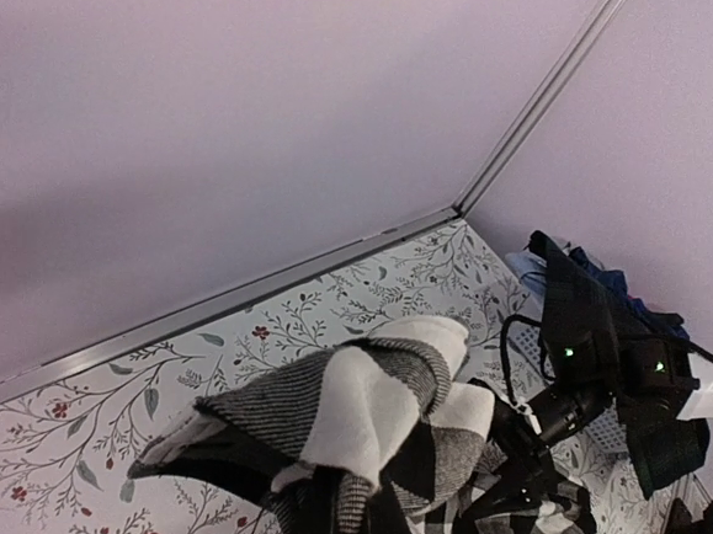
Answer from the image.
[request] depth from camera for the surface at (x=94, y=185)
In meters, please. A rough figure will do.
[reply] approximately 0.24 meters
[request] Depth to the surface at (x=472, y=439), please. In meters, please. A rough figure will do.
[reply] approximately 0.12 meters
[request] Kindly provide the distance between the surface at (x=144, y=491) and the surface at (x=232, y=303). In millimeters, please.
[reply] approximately 235 millimeters
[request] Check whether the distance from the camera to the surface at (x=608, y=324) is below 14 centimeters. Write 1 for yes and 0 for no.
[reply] 0
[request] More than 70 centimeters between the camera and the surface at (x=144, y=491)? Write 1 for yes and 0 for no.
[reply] 0
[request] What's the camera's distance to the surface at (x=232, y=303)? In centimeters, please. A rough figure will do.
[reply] approximately 47 centimeters
